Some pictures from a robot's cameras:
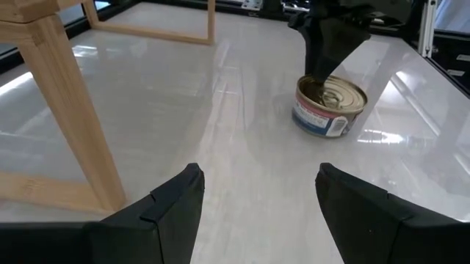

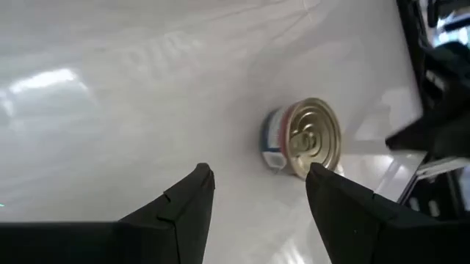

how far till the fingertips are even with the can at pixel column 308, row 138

In the pointing direction, the distance still to close between the jaws and the can at pixel column 308, row 138 is 5.0 inches.

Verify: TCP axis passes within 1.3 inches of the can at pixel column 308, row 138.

No

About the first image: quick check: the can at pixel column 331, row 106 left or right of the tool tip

Measured against the claw, the can at pixel column 331, row 106 lies right.

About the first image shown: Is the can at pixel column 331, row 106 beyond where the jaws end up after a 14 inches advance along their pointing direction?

No

